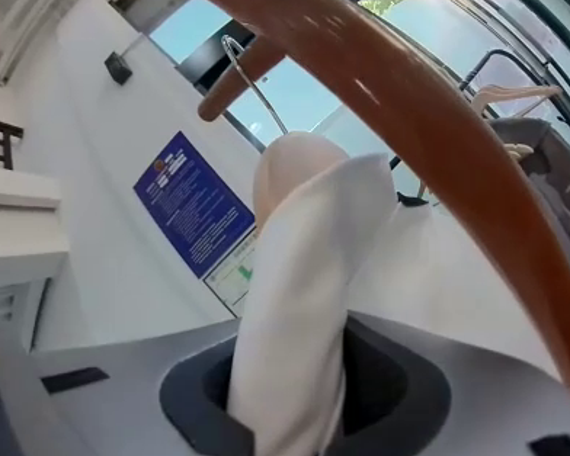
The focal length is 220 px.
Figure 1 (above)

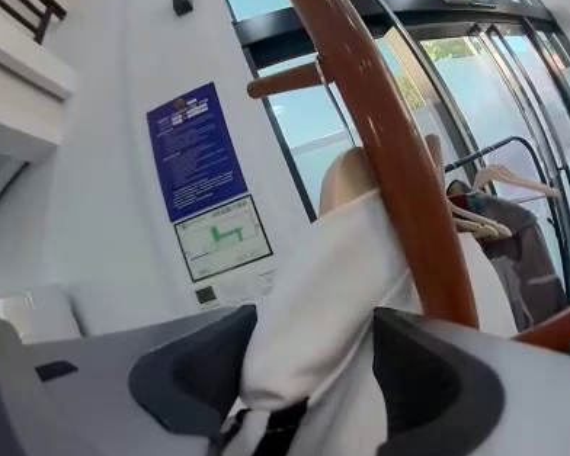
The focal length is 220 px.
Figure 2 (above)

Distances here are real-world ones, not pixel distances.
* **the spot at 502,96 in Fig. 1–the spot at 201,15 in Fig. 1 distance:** 208.3 cm
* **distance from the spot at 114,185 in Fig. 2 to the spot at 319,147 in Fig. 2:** 93.1 cm
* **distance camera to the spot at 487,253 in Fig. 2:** 55.2 cm
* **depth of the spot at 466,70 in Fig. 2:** 93.8 cm
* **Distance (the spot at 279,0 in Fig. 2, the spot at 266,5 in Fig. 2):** 10.4 cm
